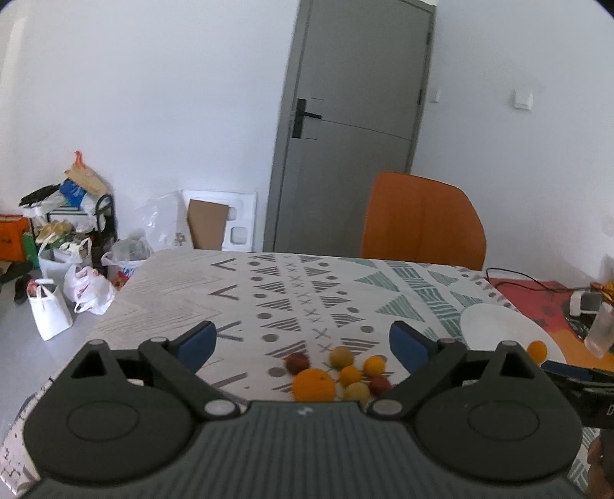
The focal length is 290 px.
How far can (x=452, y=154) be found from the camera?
132.7 centimetres

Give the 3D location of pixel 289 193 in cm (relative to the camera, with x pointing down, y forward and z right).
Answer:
(-37.6, 169.1, -8.8)

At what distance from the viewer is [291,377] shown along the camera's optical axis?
28.0 cm

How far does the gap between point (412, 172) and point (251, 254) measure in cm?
155.4

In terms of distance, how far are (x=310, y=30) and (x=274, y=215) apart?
46.03 inches

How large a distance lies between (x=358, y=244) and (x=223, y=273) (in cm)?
155.4

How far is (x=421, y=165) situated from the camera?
5.345ft

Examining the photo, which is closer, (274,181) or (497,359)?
(497,359)

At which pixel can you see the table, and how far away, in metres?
[184, 292], 0.379 metres

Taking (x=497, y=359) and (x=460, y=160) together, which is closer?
(x=497, y=359)

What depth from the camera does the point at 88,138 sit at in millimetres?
1284

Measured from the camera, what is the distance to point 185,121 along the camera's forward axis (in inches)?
55.01

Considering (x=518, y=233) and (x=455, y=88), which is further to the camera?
(x=455, y=88)

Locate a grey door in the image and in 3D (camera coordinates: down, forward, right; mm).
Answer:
[353,115], at (-838, 1542, 293)

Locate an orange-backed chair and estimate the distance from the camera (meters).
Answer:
(422, 221), 0.853 meters

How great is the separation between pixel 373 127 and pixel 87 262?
6.022ft

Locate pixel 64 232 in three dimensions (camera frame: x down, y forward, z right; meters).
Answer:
(-0.148, 1.285, -1.471)

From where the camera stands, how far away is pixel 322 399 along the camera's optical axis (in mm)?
233

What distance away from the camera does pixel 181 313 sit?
1.108 feet

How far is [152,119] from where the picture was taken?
4.416 feet
